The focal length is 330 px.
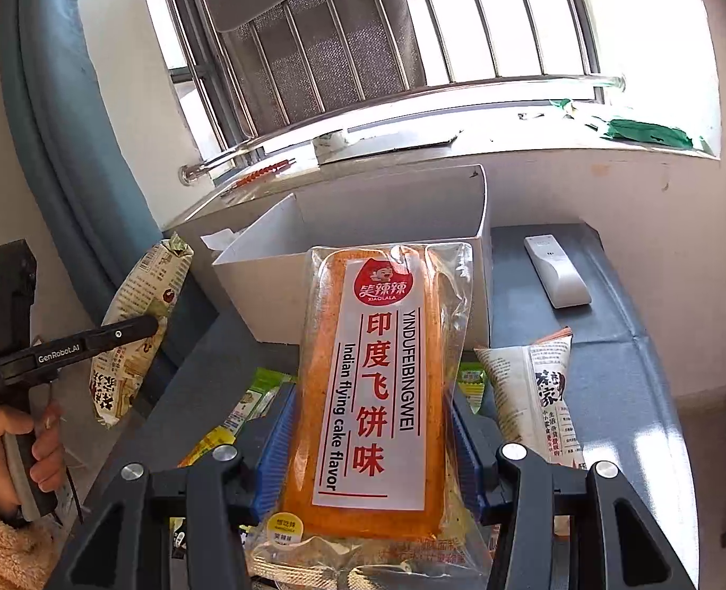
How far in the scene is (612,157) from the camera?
34.8 cm

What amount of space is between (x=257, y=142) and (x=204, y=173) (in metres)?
0.220

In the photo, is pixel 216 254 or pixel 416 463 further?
pixel 216 254

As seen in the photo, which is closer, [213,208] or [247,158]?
[213,208]

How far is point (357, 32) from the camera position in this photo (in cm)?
67.6

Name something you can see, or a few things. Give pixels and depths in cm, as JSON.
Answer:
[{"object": "white box", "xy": [352, 236], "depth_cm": 49.3}, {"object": "orange Indian flying cake packet", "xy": [378, 390], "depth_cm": 10.3}, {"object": "white printed bag", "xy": [551, 396], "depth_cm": 16.6}, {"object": "white remote", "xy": [556, 271], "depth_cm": 30.8}]

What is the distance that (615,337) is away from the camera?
0.796 ft

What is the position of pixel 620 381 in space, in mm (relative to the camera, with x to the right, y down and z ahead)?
(220, 72, 208)

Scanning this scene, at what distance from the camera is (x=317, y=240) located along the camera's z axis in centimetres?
51.7

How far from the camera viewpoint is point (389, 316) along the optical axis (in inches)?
4.72

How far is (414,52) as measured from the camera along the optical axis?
692mm

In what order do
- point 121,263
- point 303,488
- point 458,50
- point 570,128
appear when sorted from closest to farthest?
point 303,488 → point 570,128 → point 121,263 → point 458,50

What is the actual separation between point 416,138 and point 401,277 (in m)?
0.555

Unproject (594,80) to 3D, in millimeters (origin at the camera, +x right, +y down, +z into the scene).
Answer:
(602, -570, 552)

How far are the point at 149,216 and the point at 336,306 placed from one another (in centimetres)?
70.8

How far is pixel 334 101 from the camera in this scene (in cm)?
83.0

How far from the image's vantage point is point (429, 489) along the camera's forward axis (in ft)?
0.265

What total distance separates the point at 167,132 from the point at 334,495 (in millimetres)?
997
